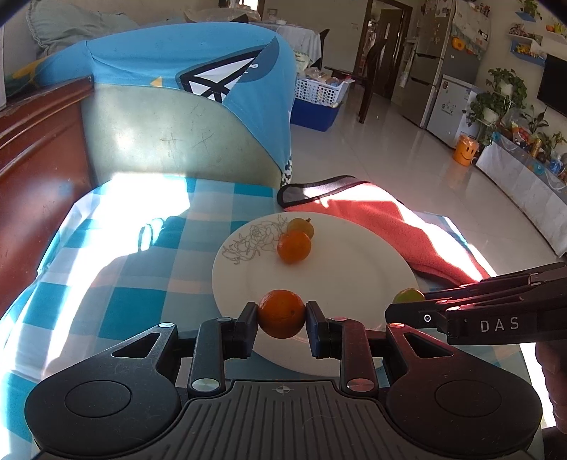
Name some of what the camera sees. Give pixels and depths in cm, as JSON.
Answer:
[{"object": "small round orange fruit", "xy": [282, 313], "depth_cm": 13.2}, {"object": "blue-and-white checked tablecloth", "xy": [142, 283], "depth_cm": 22.4}]

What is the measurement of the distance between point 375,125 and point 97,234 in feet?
7.799

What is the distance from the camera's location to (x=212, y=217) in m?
0.317

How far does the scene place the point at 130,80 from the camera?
0.258 meters

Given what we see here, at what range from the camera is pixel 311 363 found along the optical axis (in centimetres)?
17.8

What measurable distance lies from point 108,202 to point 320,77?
5.042ft

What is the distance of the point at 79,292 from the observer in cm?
20.1

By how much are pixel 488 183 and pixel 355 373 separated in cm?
246.4

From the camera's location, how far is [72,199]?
0.284m

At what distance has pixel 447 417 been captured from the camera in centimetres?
4.2

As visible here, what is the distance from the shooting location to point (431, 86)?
7.167 feet

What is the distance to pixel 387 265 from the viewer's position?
27.4 cm

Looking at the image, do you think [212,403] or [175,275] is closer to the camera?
[212,403]

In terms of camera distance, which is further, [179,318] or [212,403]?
[179,318]

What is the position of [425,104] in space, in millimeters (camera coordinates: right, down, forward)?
(1572, -1562, 2353)

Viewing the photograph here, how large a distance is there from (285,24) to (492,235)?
2.329 meters

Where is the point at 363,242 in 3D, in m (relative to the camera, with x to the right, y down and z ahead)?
(0.091, -0.003, 0.299)

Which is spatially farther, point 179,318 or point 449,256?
point 449,256
